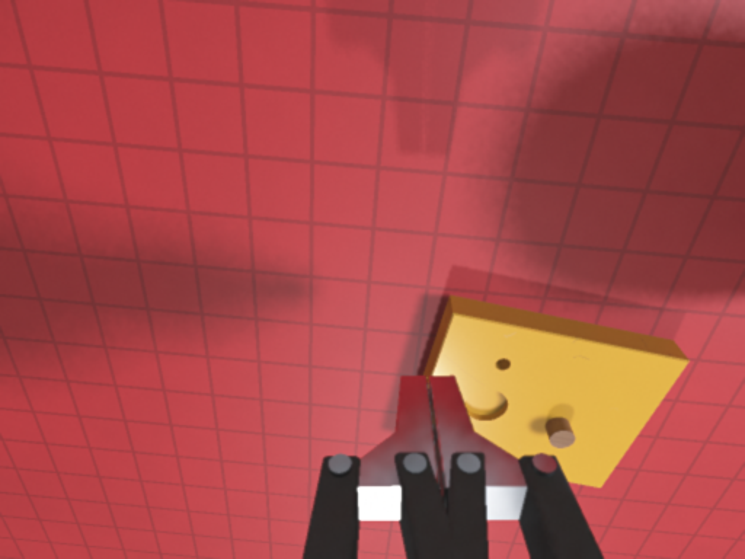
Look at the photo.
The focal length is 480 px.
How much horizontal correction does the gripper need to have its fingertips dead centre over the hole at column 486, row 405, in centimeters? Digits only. 4.8
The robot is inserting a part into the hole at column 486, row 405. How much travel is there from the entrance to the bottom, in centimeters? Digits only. 0.3
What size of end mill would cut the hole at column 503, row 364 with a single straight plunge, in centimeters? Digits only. 0.5
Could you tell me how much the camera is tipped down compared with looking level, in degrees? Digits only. 60
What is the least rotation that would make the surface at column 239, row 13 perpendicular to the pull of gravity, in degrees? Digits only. 0
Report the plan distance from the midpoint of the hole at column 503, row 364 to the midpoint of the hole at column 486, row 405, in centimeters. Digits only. 2.0
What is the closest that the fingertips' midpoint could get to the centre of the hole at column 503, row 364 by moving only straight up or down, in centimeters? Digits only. 3.6
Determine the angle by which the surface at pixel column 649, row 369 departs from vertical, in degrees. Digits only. 90
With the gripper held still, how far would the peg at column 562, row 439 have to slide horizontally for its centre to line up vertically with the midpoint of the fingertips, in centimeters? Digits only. 7.2
